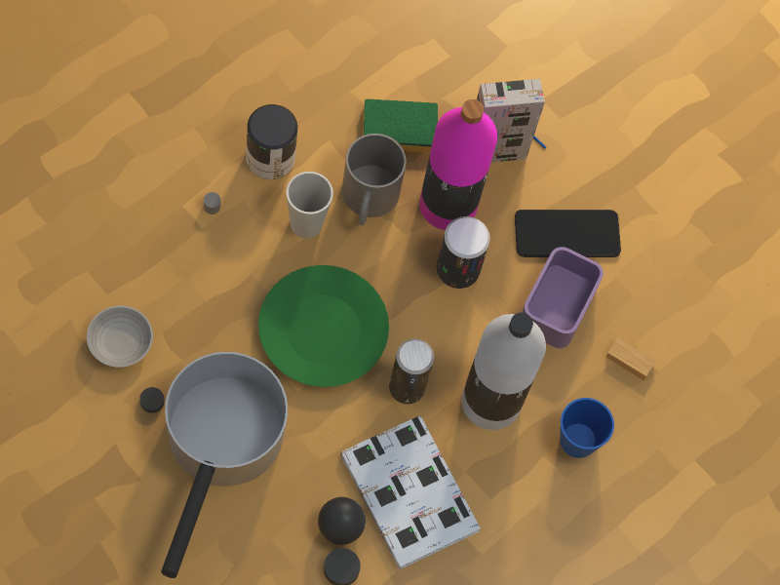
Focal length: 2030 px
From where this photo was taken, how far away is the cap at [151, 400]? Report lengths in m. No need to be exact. It's roughly 2.9 meters from the lens.
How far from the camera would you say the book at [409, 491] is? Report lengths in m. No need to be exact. I'd estimate 2.9 meters.
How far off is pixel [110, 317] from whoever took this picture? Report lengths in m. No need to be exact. Around 2.9 meters.
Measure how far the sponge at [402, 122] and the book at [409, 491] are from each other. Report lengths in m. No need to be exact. 0.6 meters
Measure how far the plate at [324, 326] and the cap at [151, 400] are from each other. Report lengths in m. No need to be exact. My estimate is 0.3 meters.
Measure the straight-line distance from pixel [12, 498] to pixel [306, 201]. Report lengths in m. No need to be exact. Looks like 0.6 meters.
